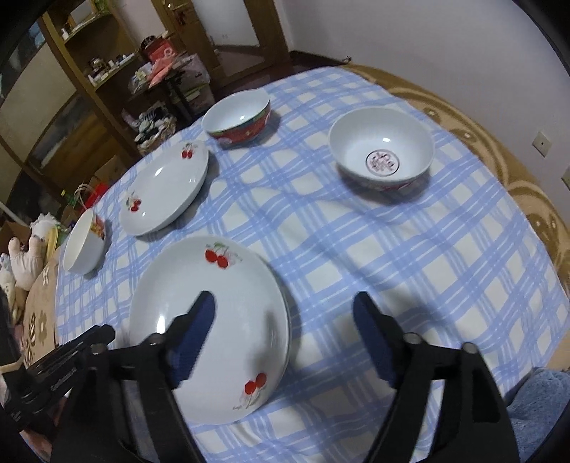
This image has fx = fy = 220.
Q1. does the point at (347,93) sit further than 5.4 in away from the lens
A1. yes

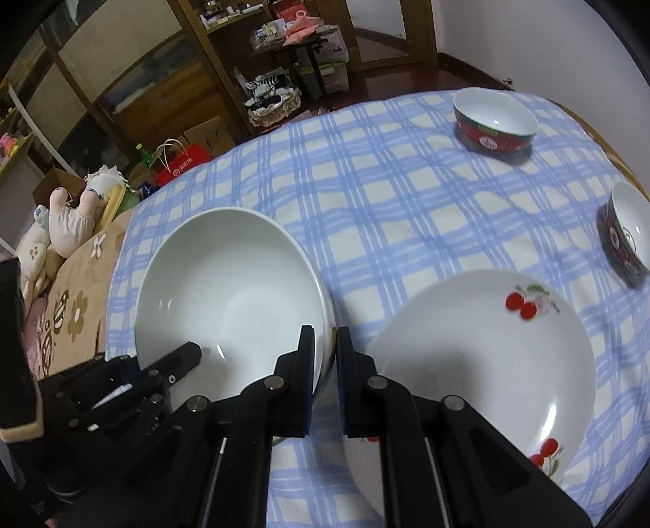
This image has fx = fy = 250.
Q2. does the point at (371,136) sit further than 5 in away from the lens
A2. yes

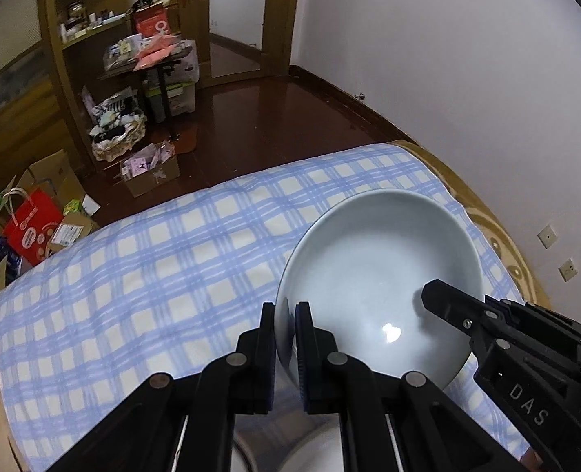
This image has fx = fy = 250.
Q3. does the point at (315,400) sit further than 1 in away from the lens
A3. yes

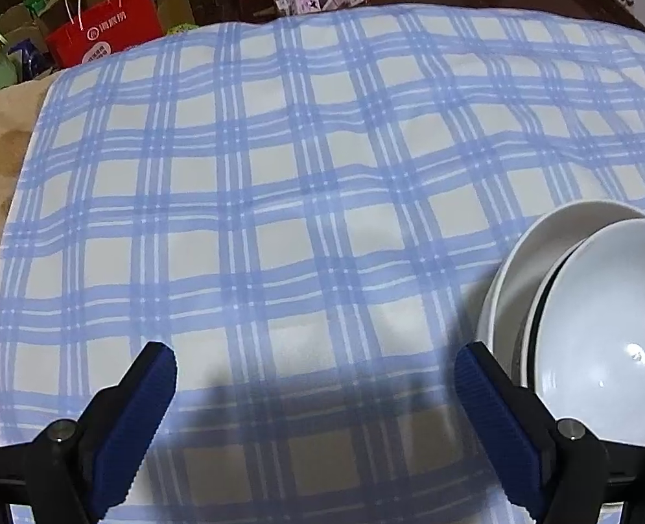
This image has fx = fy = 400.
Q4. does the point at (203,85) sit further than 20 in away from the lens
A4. no

